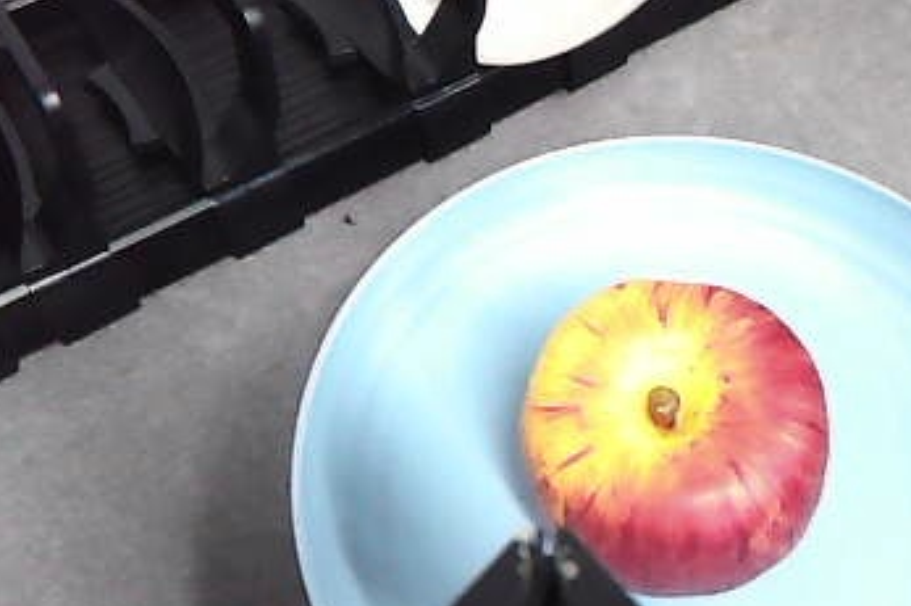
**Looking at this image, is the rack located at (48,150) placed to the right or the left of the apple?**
Left.

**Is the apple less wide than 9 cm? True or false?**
True.

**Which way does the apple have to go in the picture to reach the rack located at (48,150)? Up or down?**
Up.

